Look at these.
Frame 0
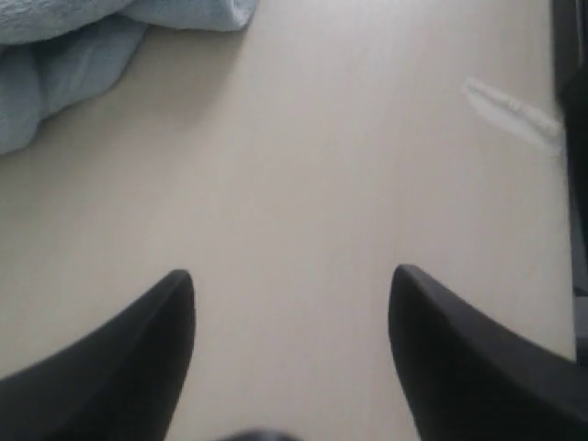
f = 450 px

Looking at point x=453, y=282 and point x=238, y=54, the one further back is point x=238, y=54.
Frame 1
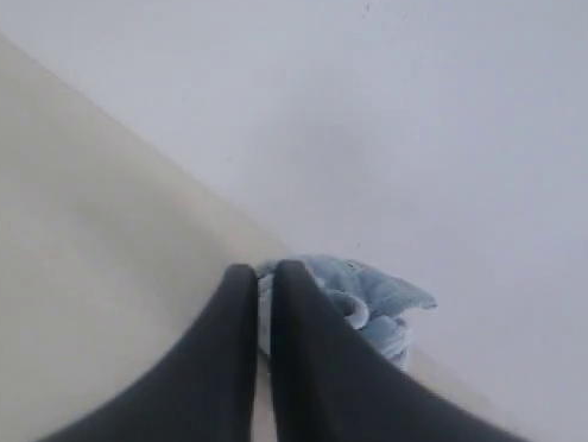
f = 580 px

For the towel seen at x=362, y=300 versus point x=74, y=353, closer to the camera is point x=74, y=353.
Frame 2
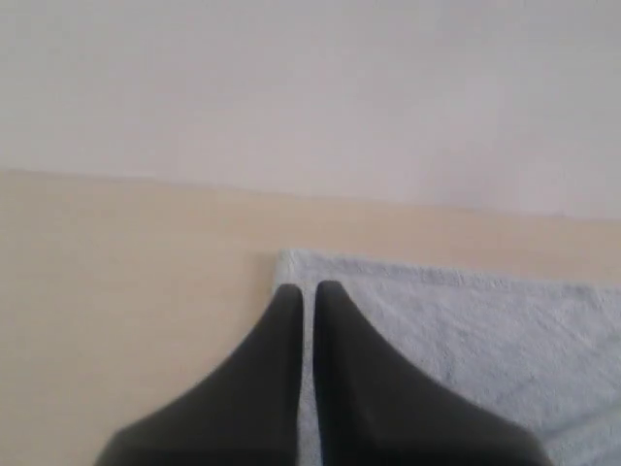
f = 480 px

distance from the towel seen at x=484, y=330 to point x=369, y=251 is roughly 15.6 centimetres
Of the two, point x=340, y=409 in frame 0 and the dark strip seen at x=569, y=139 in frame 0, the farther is the dark strip seen at x=569, y=139 in frame 0.
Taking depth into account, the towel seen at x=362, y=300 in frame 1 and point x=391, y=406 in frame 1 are 50.0 centimetres apart.
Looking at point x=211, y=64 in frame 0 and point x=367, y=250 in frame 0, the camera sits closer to point x=367, y=250 in frame 0.
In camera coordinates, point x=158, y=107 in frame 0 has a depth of 25.2 centimetres.
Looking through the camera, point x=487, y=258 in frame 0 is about 21.9 centimetres away.
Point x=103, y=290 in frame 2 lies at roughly 48.9 centimetres from the camera.
